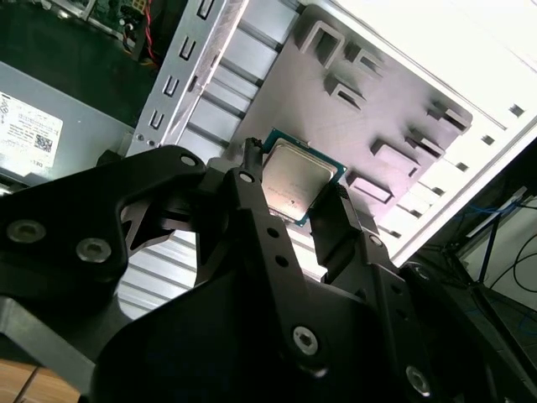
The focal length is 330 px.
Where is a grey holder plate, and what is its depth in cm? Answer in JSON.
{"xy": [336, 94], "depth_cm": 32.4}
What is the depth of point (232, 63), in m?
0.337
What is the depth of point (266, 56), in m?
0.332
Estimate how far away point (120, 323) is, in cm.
6.8
